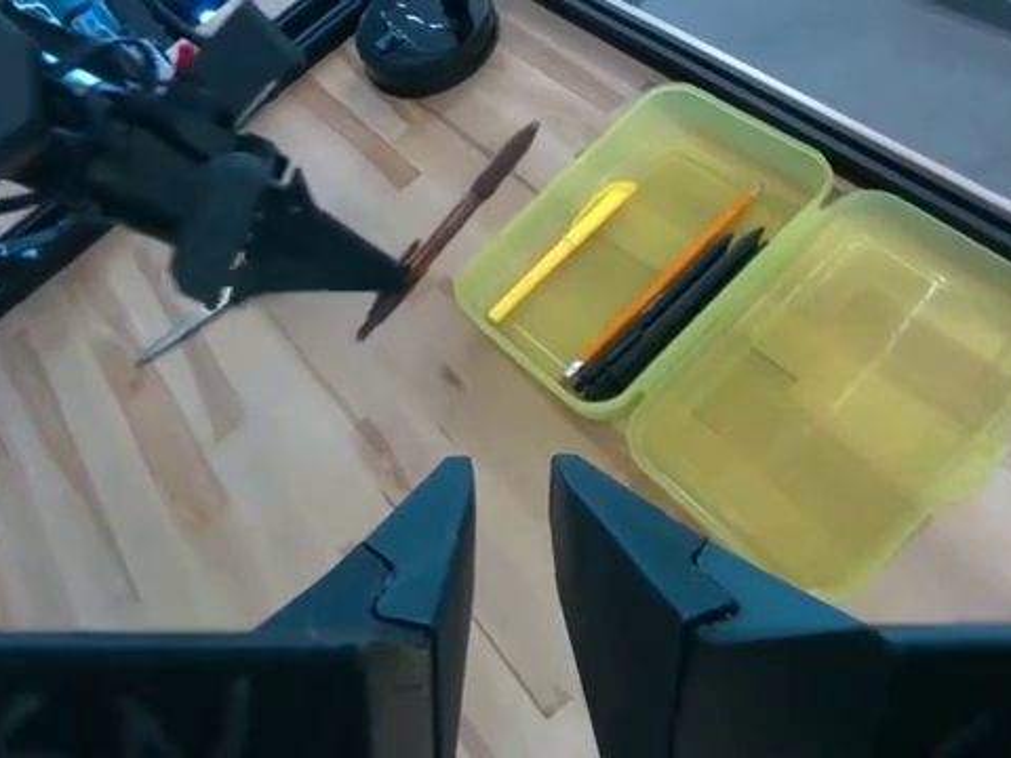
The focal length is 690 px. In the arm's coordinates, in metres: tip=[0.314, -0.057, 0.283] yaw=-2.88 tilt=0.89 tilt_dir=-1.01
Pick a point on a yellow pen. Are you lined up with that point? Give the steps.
Yellow pen: pixel (601, 207)
Spot straight below the gripper: (675, 658)
Error right in the picture ~ -0.008 m
Error up in the picture ~ 0.286 m
Picture right, in the arm's axes = (cos(yaw), sin(yaw)) = (cos(-2.88), sin(-2.88)) = (-0.966, -0.259)
Picture up, in the arm's axes = (-sin(yaw), cos(yaw)) = (0.259, -0.966)
Move = error right * picture right + error up * picture up = -0.008 * (-0.966, -0.259) + 0.286 * (0.259, -0.966) = (0.082, -0.274) m
Target = tip + move = (0.314, -0.057) + (0.082, -0.274) = (0.396, -0.331) m
Length of the move = sqrt(0.082**2 + (-0.274)**2) = 0.286 m
Lined up (within 0.02 m)? 0.286 >= 0.02, so no
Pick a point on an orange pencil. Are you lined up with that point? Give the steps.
Orange pencil: pixel (742, 203)
Spot straight below the gripper: (675, 658)
Error right in the picture ~ 0.081 m
Error up in the picture ~ 0.271 m
Picture right, in the arm's axes = (cos(yaw), sin(yaw)) = (cos(-2.88), sin(-2.88)) = (-0.966, -0.259)
Picture up, in the arm's axes = (-sin(yaw), cos(yaw)) = (0.259, -0.966)
Move = error right * picture right + error up * picture up = 0.081 * (-0.966, -0.259) + 0.271 * (0.259, -0.966) = (-0.008, -0.283) m
Target = tip + move = (0.314, -0.057) + (-0.008, -0.283) = (0.306, -0.340) m
Length of the move = sqrt((-0.008)**2 + (-0.283)**2) = 0.283 m
Lined up (within 0.02 m)? 0.283 >= 0.02, so no
